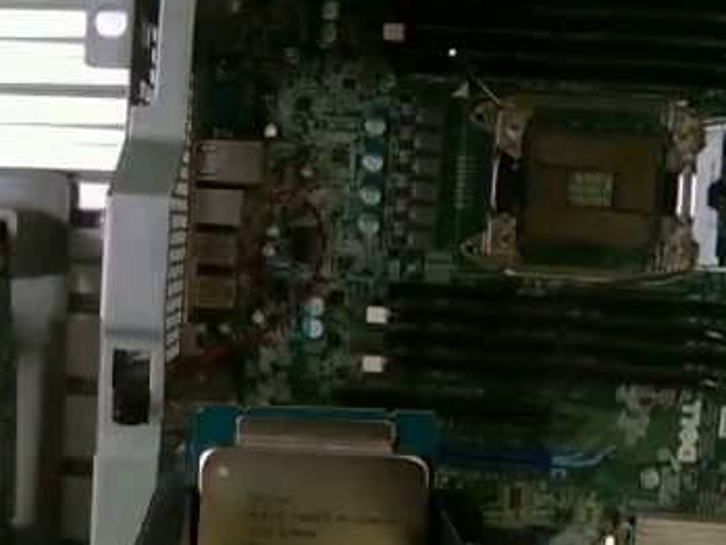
1. If you cut the photo in half but wanted to keep the cpu socket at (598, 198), which half would you throw away, left or right?
Left.
2. Would the centre of the photo get closer to the green motherboard at (695, 412) if the green motherboard at (695, 412) were nudged slightly rightward?
No.
